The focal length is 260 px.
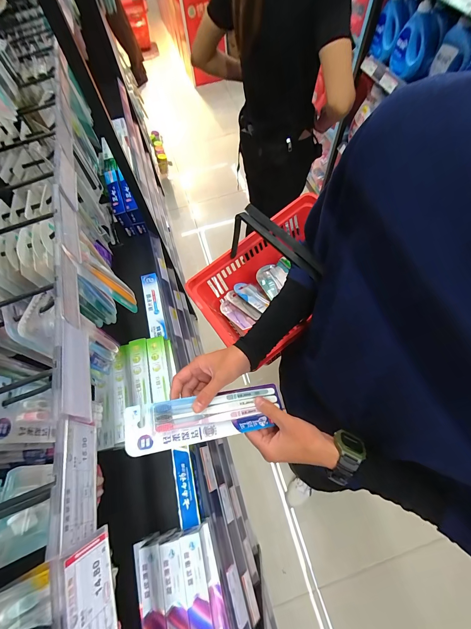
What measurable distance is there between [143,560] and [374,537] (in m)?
1.230

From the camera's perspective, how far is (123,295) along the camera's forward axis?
517mm

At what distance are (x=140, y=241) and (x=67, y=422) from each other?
83.3 centimetres

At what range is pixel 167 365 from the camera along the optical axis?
2.107ft

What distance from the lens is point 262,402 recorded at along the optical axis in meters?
0.393

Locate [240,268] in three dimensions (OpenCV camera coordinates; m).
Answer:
(0.015, -0.127, 0.728)

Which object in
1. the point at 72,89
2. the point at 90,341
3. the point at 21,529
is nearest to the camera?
the point at 21,529

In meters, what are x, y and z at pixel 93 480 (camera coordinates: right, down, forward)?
(-0.127, 0.148, 0.232)

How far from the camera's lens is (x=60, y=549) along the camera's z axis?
7.14 inches

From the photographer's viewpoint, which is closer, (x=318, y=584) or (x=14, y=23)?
(x=14, y=23)

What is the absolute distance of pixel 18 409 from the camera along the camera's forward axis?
0.939 ft

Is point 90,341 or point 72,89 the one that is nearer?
point 90,341

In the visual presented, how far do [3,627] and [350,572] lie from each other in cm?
139.5

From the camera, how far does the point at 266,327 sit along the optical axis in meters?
0.421

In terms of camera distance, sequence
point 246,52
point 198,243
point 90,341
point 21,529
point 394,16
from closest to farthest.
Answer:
point 21,529
point 90,341
point 246,52
point 394,16
point 198,243

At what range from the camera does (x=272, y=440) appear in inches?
14.69

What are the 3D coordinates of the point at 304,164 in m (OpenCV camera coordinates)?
(0.273, -0.591, 1.027)

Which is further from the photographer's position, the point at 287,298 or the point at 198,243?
the point at 198,243

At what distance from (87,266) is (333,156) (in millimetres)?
1668

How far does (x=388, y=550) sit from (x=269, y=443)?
1.315m

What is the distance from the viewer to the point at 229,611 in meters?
0.499

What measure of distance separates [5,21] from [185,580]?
1281mm

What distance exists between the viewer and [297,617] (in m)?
1.065
